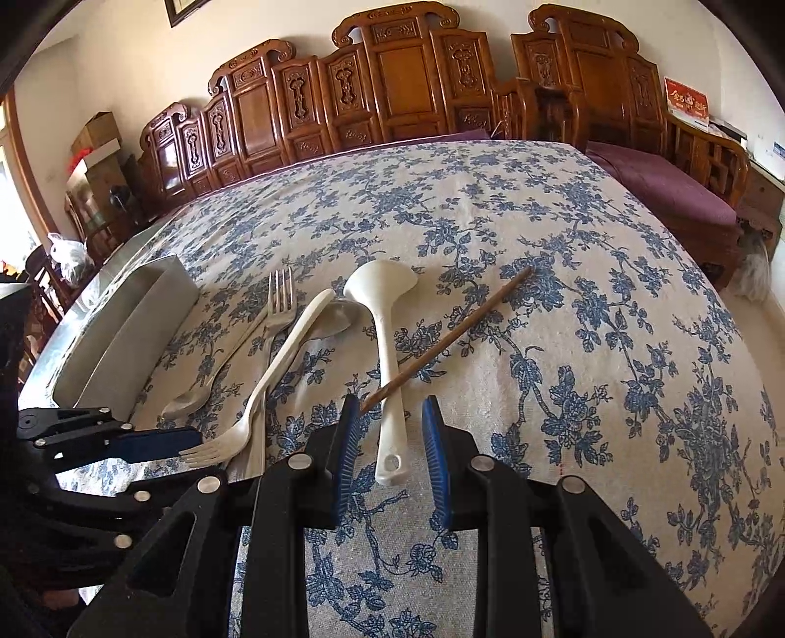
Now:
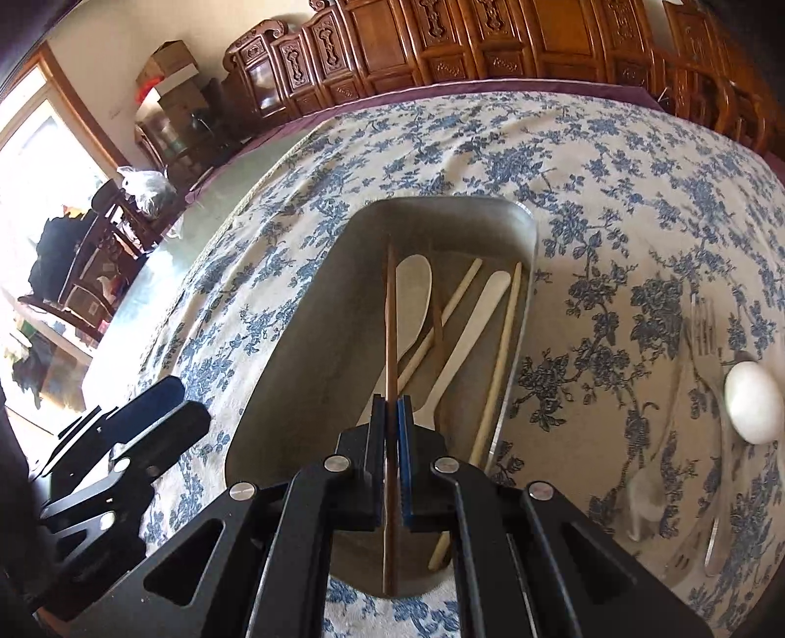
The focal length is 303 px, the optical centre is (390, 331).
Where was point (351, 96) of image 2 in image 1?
[233, 179]
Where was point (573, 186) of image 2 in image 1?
[266, 232]
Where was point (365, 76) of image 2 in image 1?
[244, 159]
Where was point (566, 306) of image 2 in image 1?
[204, 307]
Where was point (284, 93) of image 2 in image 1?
[184, 176]
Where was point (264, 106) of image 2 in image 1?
[168, 186]
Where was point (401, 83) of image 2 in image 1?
[272, 163]
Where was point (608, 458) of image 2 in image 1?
[184, 381]
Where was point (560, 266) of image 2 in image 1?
[216, 286]
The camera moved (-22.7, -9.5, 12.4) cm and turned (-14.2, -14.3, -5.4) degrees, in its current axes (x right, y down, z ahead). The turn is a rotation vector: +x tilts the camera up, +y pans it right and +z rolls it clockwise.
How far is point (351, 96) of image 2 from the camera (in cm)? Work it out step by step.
Match in image 1: (233, 179)
Lens distortion: too large to triangulate
Depth ~ 104.2 cm
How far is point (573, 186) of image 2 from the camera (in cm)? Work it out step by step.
Match in image 1: (266, 232)
Lens distortion: too large to triangulate
Depth ~ 21.9 cm
